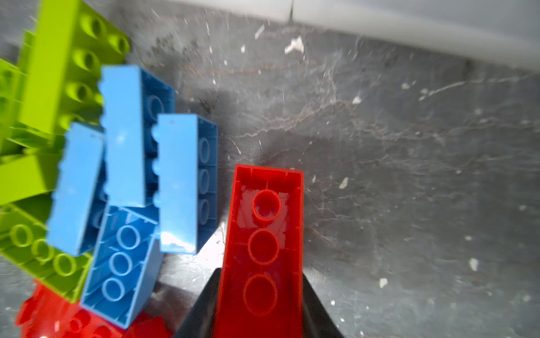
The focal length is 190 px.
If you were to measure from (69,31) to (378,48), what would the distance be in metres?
0.158

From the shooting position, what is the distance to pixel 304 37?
0.109 metres

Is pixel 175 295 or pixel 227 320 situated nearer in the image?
pixel 227 320

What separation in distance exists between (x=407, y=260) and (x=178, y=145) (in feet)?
0.470

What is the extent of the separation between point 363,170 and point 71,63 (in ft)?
0.538

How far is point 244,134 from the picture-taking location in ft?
0.384

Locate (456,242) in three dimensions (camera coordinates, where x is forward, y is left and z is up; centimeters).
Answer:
(10.9, -11.4, -4.0)

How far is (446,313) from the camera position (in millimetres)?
113

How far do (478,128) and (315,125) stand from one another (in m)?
0.087

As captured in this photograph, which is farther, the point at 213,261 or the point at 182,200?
the point at 213,261

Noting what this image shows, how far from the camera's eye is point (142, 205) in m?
0.093

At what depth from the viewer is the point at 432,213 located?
0.359 feet

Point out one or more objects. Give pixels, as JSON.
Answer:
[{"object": "red brick", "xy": [262, 222]}]

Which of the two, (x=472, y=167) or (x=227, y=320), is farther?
(x=472, y=167)

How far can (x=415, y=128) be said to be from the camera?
107 millimetres

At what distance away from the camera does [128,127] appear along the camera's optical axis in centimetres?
9.1

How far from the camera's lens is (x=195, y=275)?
5.03 inches

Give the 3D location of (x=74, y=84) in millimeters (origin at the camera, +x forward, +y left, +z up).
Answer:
(96, 94, 40)
